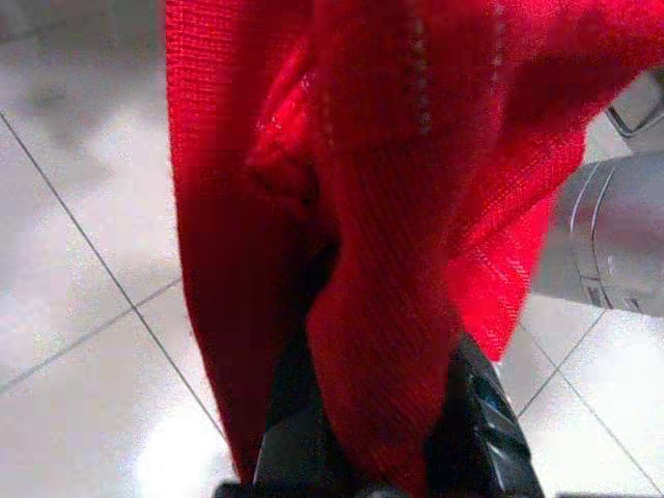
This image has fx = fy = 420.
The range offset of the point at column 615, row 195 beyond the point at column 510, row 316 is 0.13 m.
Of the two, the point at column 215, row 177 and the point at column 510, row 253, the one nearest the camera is the point at column 215, row 177.
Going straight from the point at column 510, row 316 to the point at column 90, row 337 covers 0.67 m.
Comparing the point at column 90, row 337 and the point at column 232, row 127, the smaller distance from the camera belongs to the point at column 232, row 127.
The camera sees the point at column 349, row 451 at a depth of 0.06 m.
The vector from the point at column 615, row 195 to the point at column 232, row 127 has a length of 0.23 m.
